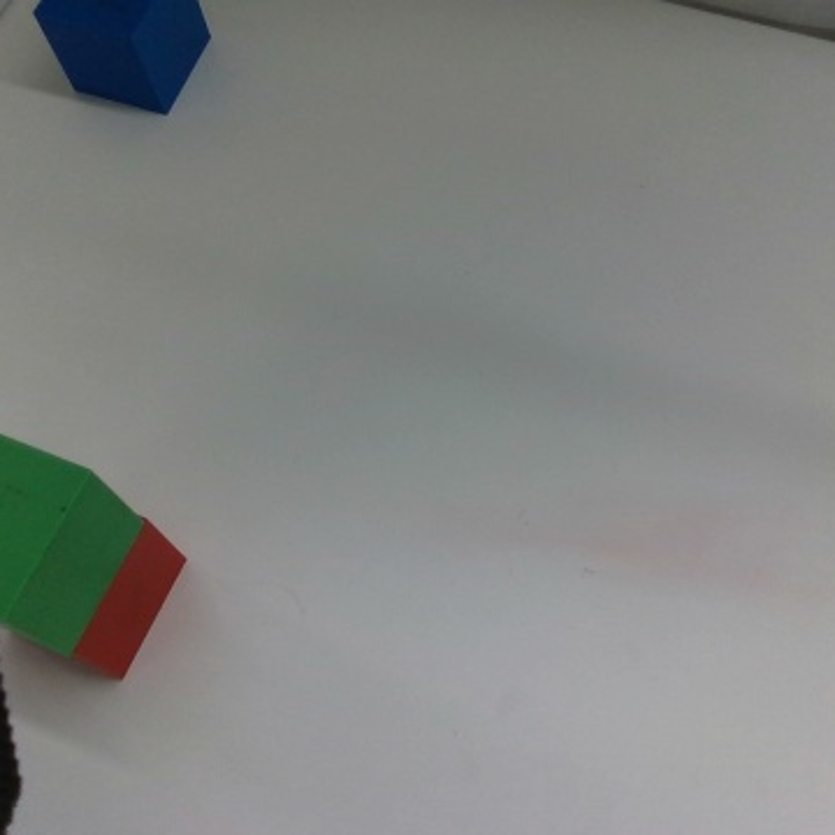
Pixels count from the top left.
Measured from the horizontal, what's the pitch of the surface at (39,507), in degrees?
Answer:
5 deg
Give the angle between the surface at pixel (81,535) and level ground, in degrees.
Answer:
89 deg
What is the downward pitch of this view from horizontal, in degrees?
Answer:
65 deg
